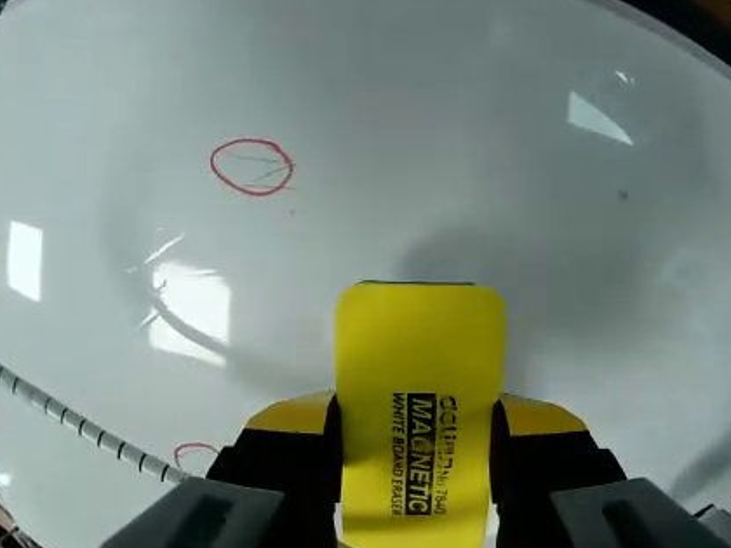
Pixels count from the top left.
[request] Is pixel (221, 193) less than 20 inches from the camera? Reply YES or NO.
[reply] YES.
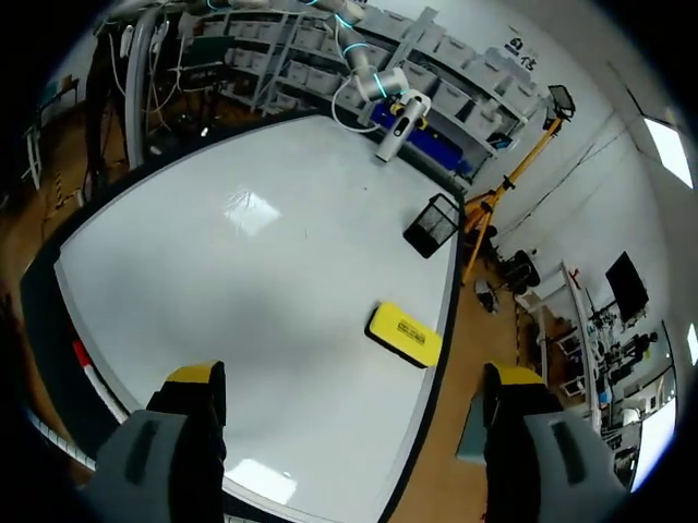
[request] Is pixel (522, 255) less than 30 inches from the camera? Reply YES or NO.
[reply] NO.
